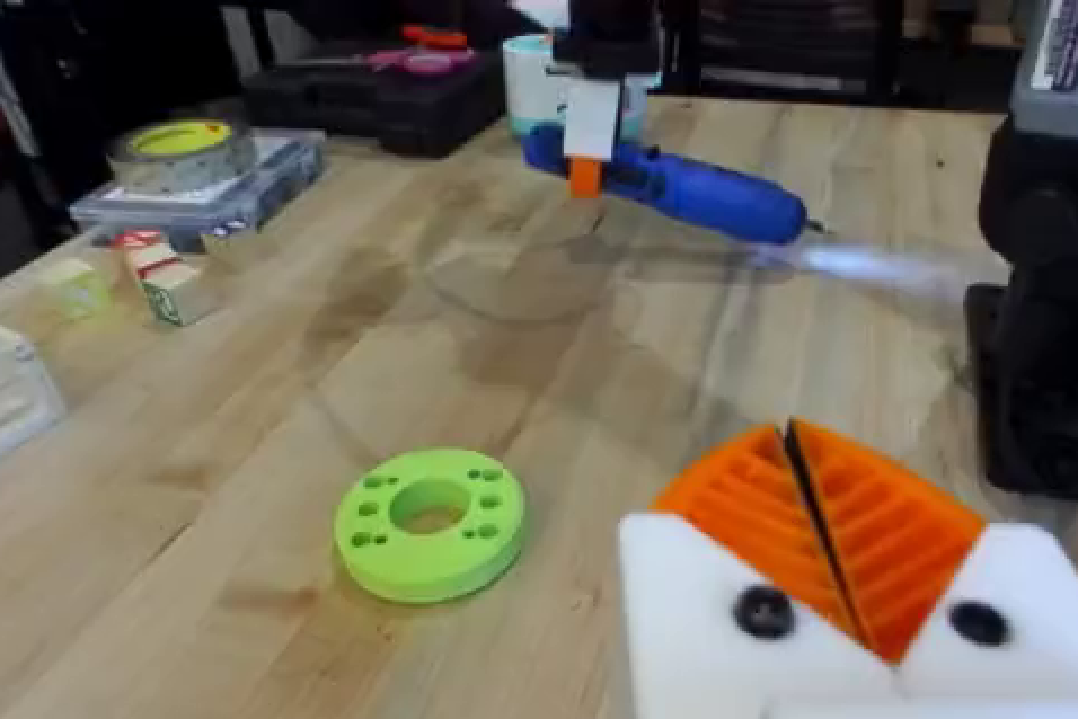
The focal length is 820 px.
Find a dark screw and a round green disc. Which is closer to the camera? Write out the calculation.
Dark screw: at (761, 609), depth: about 11.0 cm
Round green disc: at (429, 515), depth: about 40.1 cm
Depths: 11.0 < 40.1
Closer to the camera: dark screw
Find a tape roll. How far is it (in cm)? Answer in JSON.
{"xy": [179, 156], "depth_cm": 64.9}
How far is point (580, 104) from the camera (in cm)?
51.9
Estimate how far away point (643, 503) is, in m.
0.41
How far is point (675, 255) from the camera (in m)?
0.62
